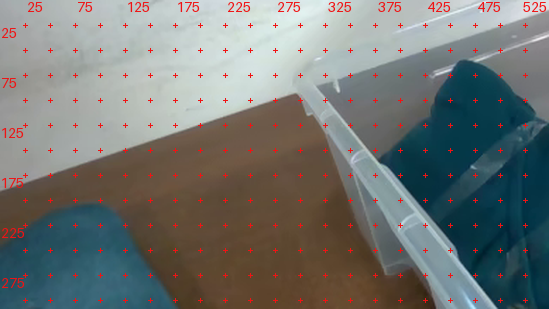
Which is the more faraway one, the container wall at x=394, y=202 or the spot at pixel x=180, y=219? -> the spot at pixel x=180, y=219
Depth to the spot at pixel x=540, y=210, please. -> ~0.226 meters
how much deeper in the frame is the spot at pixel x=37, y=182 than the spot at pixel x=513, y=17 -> ~0.302 meters
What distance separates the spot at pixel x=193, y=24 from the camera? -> ~0.573 meters
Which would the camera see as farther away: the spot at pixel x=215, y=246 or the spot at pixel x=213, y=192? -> the spot at pixel x=213, y=192
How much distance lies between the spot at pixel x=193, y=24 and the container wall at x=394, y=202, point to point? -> ~0.457 meters
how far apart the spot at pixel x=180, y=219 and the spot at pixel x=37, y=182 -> ~0.287 meters
